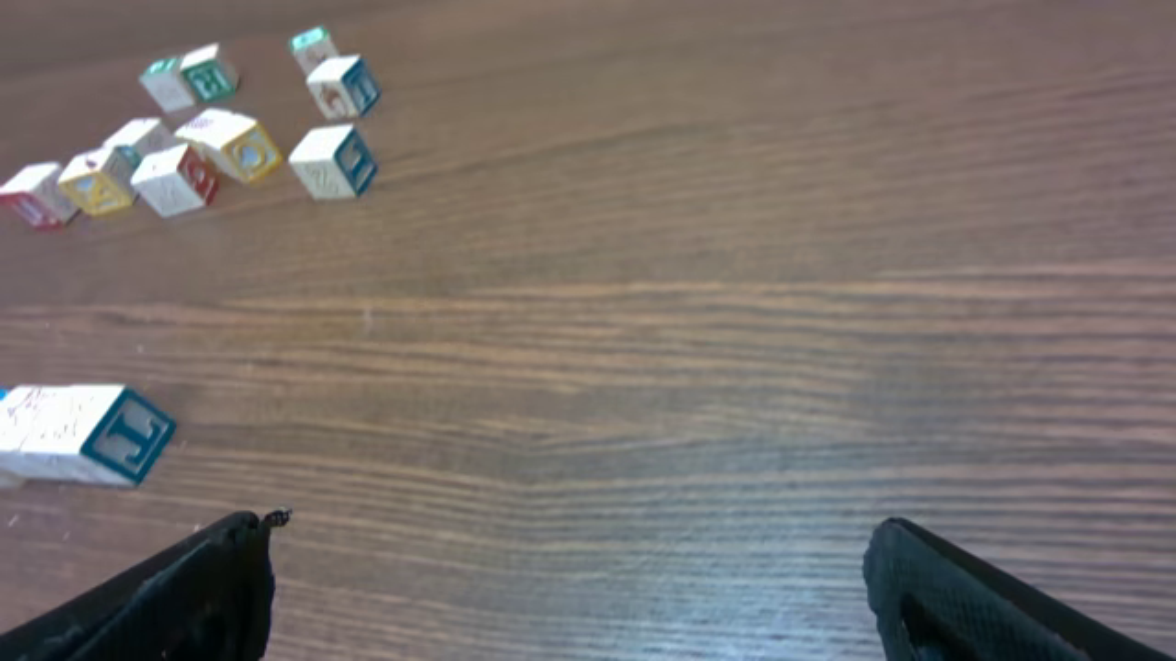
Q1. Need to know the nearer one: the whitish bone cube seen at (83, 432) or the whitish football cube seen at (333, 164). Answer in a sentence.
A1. Of the whitish bone cube seen at (83, 432) and the whitish football cube seen at (333, 164), the shallower in depth is the whitish bone cube.

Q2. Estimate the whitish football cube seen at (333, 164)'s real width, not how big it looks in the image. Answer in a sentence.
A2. The breadth of the whitish football cube seen at (333, 164) is about 40 mm.

